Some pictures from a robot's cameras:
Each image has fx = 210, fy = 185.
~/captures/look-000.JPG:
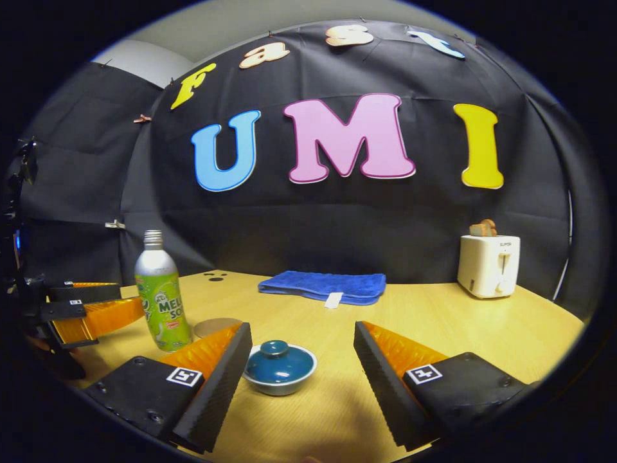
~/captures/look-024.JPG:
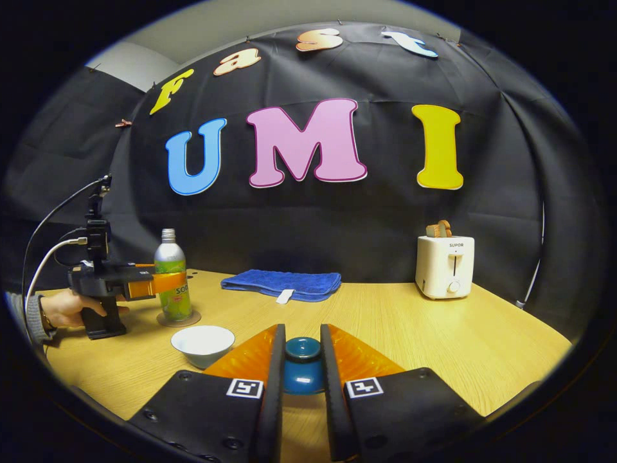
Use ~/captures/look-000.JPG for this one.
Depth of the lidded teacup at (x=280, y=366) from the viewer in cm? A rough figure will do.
Estimated at 15 cm.

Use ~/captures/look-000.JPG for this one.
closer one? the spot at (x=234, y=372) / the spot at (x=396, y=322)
The nearer one is the spot at (x=234, y=372).

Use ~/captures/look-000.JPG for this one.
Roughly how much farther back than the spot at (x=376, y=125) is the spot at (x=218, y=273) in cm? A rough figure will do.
Roughly 31 cm.

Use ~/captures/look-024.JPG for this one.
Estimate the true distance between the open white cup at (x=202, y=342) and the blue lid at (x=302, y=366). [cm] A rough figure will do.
Roughly 19 cm in a straight line.

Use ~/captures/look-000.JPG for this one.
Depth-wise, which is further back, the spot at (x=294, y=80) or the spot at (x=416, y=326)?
The spot at (x=294, y=80), I'd say.

